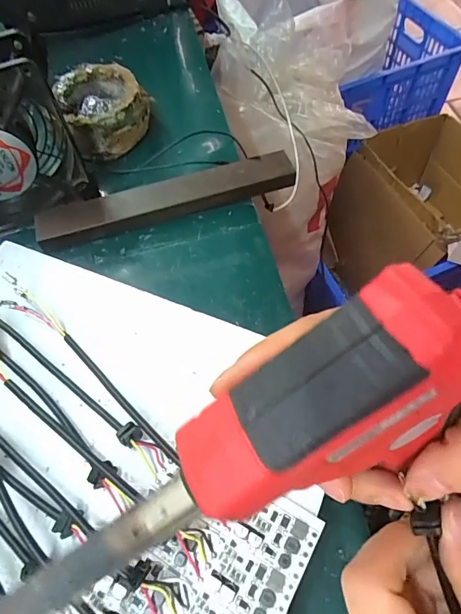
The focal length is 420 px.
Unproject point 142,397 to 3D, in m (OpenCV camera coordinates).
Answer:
(-0.050, 0.051, 0.238)

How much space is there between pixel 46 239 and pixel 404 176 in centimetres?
110.8

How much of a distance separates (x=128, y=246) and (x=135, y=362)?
0.387ft

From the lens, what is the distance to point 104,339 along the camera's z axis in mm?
261

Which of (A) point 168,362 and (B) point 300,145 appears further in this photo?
(B) point 300,145

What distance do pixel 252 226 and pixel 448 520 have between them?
0.785ft

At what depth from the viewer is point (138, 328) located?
10.25 inches

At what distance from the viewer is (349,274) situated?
104.0 centimetres

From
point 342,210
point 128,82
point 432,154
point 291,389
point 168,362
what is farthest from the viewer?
point 432,154

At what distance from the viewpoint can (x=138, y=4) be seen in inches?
18.58

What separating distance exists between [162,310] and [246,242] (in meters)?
0.10

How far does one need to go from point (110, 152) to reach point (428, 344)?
0.35 m

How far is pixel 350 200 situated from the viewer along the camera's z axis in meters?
0.94

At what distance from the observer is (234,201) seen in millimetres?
344

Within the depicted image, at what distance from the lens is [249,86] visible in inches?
26.56

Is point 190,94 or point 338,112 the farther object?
point 338,112

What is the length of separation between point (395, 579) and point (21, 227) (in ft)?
1.14

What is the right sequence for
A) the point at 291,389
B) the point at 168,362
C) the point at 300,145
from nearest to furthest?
the point at 291,389 < the point at 168,362 < the point at 300,145

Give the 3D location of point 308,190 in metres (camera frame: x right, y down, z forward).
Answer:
(0.127, -0.191, 0.695)

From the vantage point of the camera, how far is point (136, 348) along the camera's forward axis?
0.837 ft

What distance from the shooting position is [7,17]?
44.9 centimetres

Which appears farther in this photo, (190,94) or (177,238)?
(190,94)

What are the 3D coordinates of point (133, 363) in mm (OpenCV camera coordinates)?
(-57, 33, 250)
